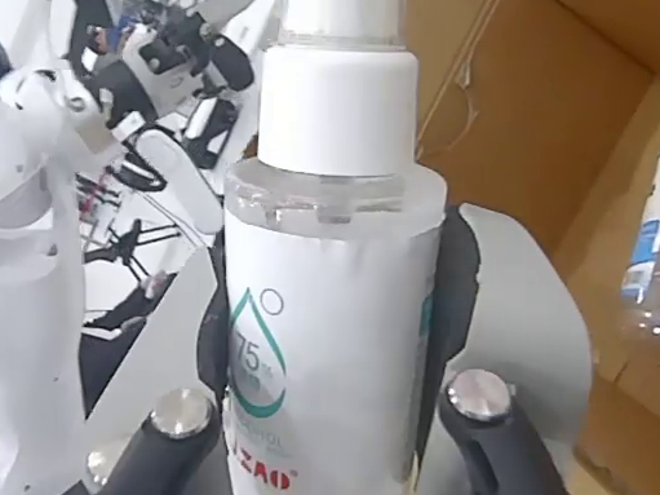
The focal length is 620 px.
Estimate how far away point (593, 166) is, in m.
0.452
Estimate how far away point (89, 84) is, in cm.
46.5
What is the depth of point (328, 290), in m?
0.099
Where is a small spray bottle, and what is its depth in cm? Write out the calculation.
Pixel: (335, 217)
Edge pixels: (225, 240), (437, 240)
Apparent size = 437 - 225 = 212 px
Real size ≈ 3.5 cm
Depth = focal length × real size / apparent size = 620 × 3.5 / 212 = 10.2 cm
